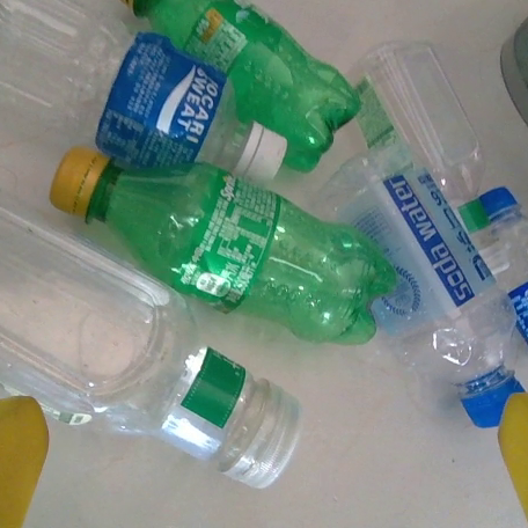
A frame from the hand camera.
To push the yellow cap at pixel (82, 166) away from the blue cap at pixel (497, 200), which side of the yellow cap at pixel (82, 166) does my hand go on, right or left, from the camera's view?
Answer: right
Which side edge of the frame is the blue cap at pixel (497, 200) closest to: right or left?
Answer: right
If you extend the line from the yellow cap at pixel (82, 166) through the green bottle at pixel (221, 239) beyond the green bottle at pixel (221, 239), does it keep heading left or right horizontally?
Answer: right
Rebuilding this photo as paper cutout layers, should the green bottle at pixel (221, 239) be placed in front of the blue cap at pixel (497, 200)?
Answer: yes
